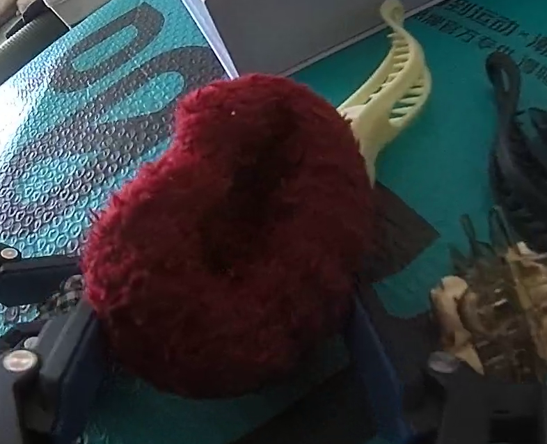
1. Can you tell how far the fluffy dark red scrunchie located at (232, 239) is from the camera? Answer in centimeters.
About 10.5 cm.
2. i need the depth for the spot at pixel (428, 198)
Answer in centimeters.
The spot at pixel (428, 198) sits about 15.2 cm away.
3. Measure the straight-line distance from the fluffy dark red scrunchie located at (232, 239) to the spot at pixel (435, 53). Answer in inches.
Close to 5.9 in.
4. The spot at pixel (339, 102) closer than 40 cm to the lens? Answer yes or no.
yes
